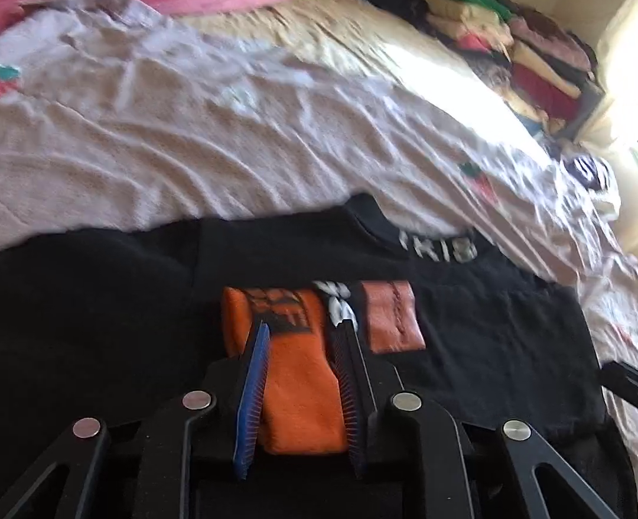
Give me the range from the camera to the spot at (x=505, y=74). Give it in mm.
1350 mm

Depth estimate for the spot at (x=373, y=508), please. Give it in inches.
5.7 in

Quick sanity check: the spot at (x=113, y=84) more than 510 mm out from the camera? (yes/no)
no

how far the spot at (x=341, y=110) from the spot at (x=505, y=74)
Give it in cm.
146.5 cm

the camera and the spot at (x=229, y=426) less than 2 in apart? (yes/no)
no

